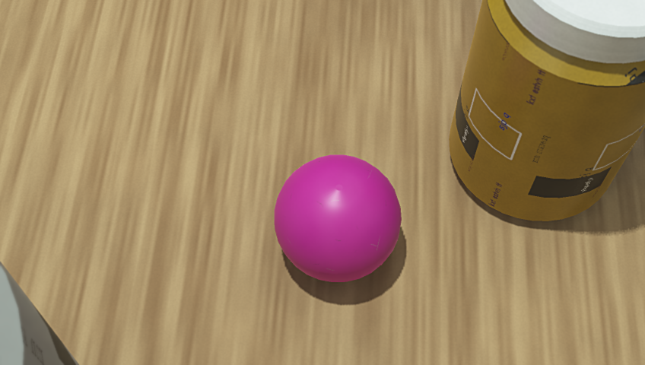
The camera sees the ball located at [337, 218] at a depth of 0.275 m.
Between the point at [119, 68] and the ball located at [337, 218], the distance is 0.129 m.
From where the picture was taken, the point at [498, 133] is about 0.280 m away.
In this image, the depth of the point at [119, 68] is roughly 0.352 m.
